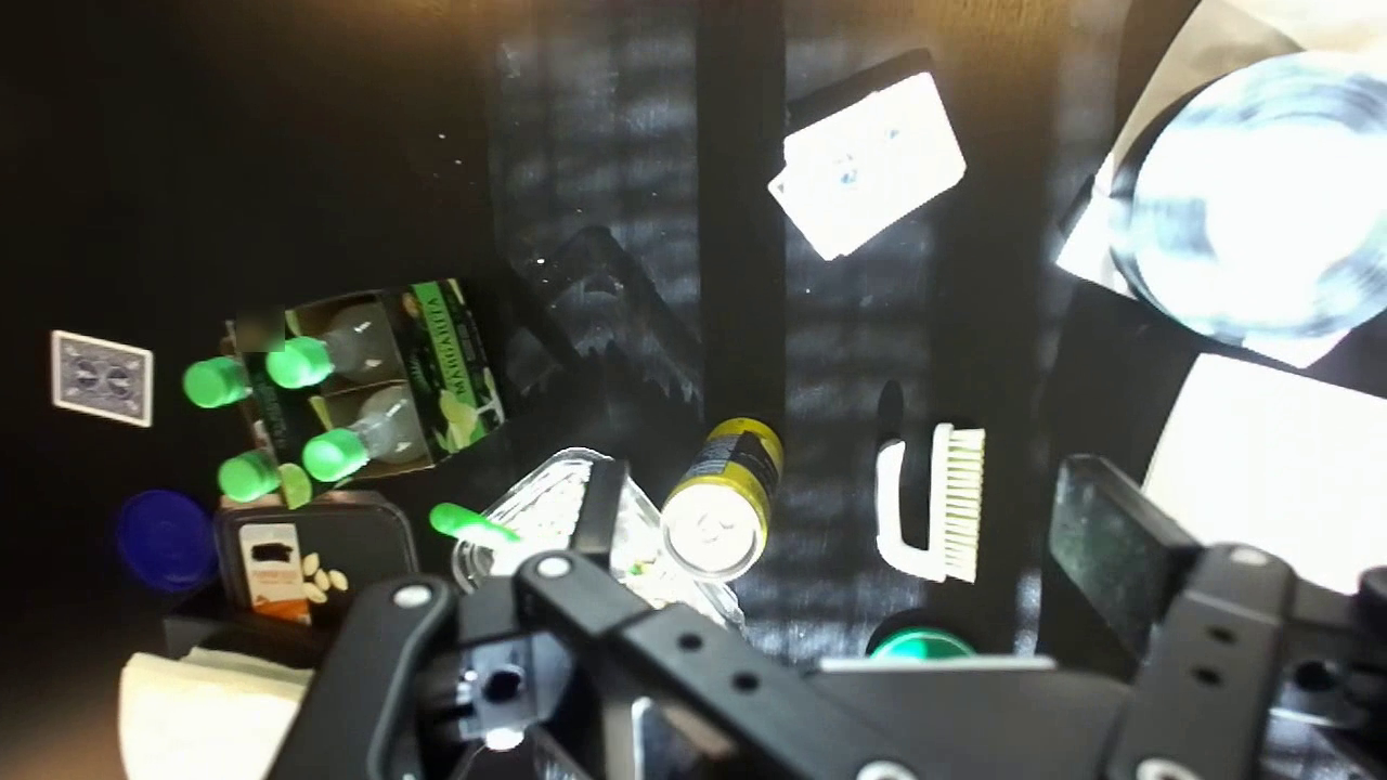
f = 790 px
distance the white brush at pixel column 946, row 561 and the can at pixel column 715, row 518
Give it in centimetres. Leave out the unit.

18.6

